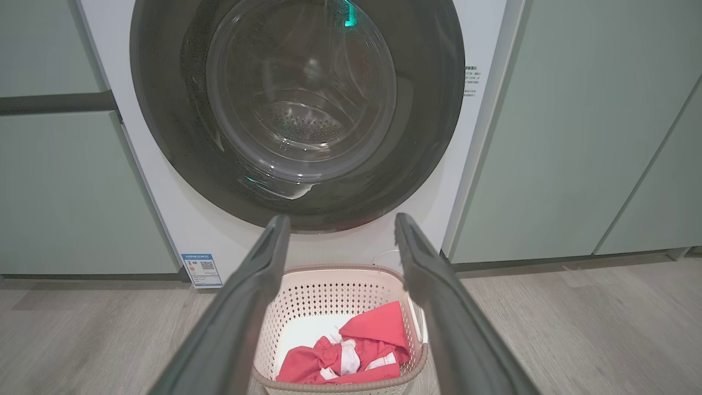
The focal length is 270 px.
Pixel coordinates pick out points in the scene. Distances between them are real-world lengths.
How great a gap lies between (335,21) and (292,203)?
307 mm

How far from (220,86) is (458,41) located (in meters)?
0.37

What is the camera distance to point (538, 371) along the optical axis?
1.759 ft

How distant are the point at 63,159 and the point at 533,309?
3.488 ft

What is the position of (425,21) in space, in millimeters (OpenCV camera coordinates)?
(103, -223, 358)

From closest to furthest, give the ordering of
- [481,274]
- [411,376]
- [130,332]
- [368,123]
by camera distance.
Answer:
[411,376]
[368,123]
[130,332]
[481,274]

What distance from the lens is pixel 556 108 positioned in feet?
1.57

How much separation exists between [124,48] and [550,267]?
1.10 meters

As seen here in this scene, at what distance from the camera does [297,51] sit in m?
0.42

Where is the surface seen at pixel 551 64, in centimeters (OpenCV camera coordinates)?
(33.6, -20.5, 43.6)

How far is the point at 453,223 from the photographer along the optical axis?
632mm

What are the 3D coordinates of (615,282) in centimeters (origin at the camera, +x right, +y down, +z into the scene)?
(76.6, 27.1, 74.0)

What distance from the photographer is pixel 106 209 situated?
52.7 cm

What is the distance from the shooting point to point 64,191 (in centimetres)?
49.9

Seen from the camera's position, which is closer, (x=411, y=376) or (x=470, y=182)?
(x=411, y=376)

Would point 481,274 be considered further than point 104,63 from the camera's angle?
Yes

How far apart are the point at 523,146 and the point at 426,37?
300 millimetres

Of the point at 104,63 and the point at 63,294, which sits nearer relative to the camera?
the point at 104,63

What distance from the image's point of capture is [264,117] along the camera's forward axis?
479 mm

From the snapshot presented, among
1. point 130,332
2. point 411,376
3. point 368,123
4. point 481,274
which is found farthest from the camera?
point 481,274

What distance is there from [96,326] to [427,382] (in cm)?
76.5

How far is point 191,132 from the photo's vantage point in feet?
1.43

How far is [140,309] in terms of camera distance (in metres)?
0.66
